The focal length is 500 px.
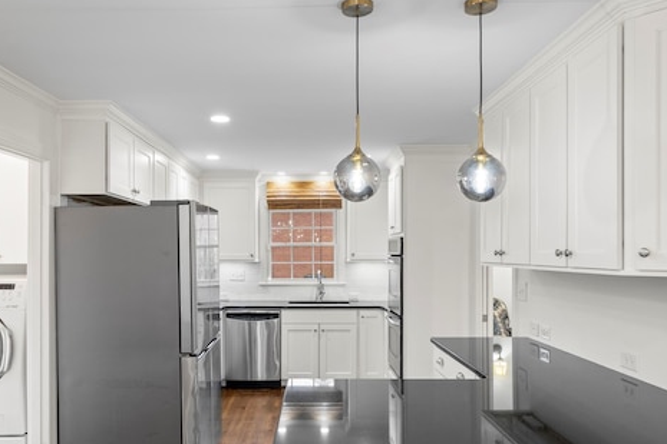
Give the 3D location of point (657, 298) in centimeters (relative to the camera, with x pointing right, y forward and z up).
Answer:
(129, 207, -31)

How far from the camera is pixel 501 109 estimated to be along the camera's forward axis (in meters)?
2.83

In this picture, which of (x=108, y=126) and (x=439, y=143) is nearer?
(x=108, y=126)

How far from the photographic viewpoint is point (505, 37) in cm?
216

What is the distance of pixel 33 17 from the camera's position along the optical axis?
1.85 m

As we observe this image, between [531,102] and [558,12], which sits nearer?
[558,12]

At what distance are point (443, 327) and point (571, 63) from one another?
267 cm

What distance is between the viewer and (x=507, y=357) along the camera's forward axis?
2.63 m

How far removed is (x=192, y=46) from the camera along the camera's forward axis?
214 cm

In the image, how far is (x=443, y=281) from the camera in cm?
432

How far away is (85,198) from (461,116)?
250 centimetres

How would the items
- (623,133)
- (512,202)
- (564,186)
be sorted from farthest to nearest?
(512,202) → (564,186) → (623,133)

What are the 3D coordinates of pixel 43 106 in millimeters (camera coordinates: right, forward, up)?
(-1647, 2791, 655)

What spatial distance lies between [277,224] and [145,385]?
319cm

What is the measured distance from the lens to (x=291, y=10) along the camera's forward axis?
1851 mm

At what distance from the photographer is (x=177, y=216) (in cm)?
294

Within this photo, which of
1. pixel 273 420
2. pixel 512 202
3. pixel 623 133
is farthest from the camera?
pixel 273 420

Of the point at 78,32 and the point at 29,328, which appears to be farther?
the point at 29,328

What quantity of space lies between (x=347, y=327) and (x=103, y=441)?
9.19ft

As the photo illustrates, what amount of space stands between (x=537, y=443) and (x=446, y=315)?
2.91 meters

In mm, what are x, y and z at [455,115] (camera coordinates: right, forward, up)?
(790, 3374, 693)

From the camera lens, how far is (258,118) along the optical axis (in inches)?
132

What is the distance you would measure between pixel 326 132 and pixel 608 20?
218 centimetres
